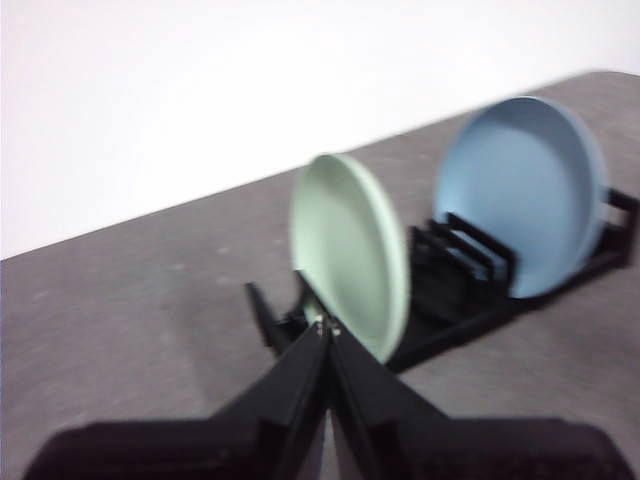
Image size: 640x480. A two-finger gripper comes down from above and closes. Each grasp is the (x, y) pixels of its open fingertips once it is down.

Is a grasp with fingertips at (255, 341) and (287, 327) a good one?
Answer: Yes

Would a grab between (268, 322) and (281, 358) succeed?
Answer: No

